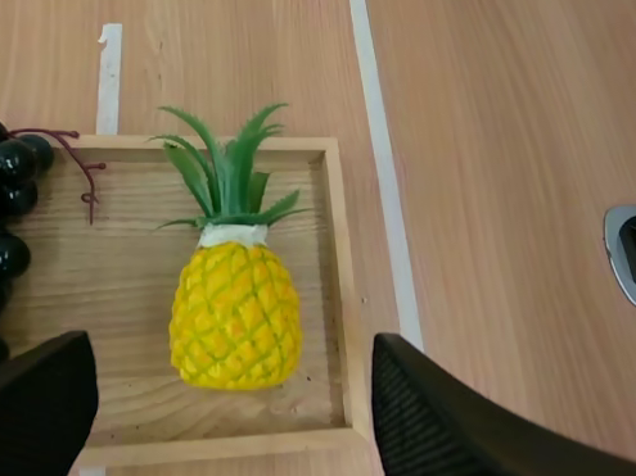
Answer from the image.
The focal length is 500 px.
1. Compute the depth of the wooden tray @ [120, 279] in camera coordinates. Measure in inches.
9.8
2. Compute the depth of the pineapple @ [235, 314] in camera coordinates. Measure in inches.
7.8
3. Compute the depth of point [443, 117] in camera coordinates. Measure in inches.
12.8
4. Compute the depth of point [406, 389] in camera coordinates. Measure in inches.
3.7
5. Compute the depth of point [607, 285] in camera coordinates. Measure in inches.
12.3
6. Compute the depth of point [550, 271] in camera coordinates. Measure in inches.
12.1
